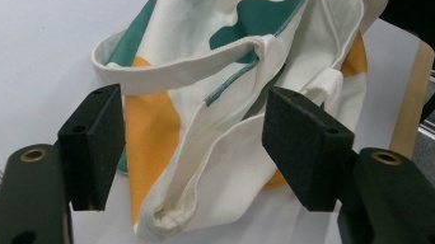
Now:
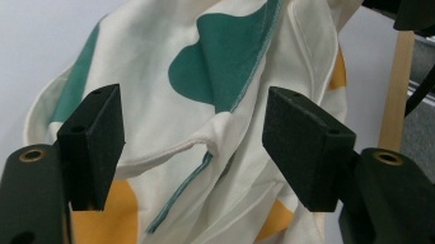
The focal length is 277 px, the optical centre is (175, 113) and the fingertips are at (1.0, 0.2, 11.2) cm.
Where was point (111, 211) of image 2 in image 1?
[159, 124]
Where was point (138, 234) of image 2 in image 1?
[176, 150]
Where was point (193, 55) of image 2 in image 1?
[231, 32]
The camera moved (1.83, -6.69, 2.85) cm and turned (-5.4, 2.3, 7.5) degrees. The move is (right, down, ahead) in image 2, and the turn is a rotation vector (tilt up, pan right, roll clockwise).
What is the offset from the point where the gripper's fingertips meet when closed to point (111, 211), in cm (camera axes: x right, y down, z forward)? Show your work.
In image 1: (159, 124)
Lens distortion: small
Corrected for the turn = (159, 124) rotated by (5.4, -2.3, -7.5) degrees = (148, 101)
Shift in y = 101 - 211 = -110 px
Pixels from centre = 101 - 113 = -12 px
Depth = (focal length * move down - pixels from centre * move ahead) / shift = (277 * (-6.69) - (-12) * 2.85) / (-110) = (-1853.13 - (-34.2)) / (-110) = -1818.93 / (-110) = 16.5 cm
Right of the camera = (x - centre x) * depth / focal length = (111 - 175) * 16.5 / 277 = -3.8 cm
Down from the camera = (y - centre y) * depth / focal length = (211 - 113) * 16.5 / 277 = 5.8 cm
From the fingertips = (right, down, depth) - fingertips = (-3.8, 5.8, 16.5) - (1.0, 0.2, 11.2) = (-4.8, 5.6, 5.3) cm
If I closed now, would that point be between the fingertips? no
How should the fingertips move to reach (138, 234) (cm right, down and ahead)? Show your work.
In image 1: (176, 150)
Lens distortion: small
Corrected for the turn = (176, 150) rotated by (5.4, -2.3, -7.5) degrees = (168, 124)
Shift in y = 124 - 234 = -110 px
Pixels from centre = 124 - 113 = 11 px
Depth = (focal length * move down - pixels from centre * move ahead) / shift = (277 * (-6.69) - 11 * 2.85) / (-110) = (-1853.13 - 31.35) / (-110) = -1884.48 / (-110) = 17.1 cm
Right of the camera = (x - centre x) * depth / focal length = (138 - 175) * 17.1 / 277 = -2.3 cm
Down from the camera = (y - centre y) * depth / focal length = (234 - 113) * 17.1 / 277 = 7.5 cm
From the fingertips = (right, down, depth) - fingertips = (-2.3, 7.5, 17.1) - (1.0, 0.2, 11.2) = (-3.3, 7.3, 5.9) cm
If I closed now, would that point be between the fingertips? no
